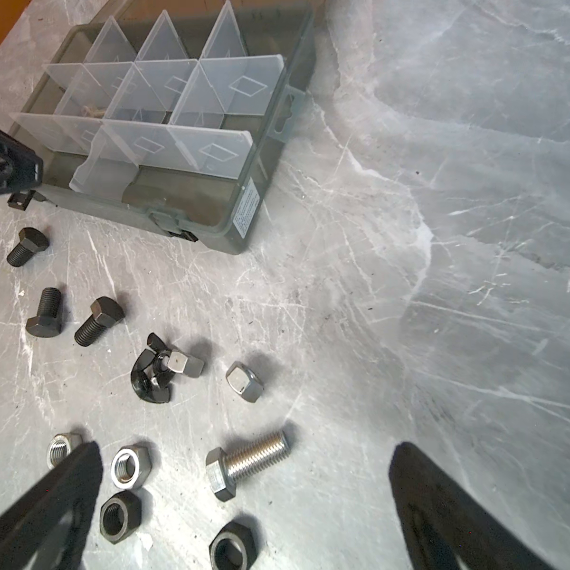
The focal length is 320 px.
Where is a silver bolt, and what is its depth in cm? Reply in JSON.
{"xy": [227, 468], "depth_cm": 19.0}
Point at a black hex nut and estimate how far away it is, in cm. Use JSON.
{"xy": [119, 511], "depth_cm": 21.8}
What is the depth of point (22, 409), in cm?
27.9
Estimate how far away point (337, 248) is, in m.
0.23
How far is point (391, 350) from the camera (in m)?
0.20
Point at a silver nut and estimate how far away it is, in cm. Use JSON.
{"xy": [129, 471], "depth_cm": 22.8}
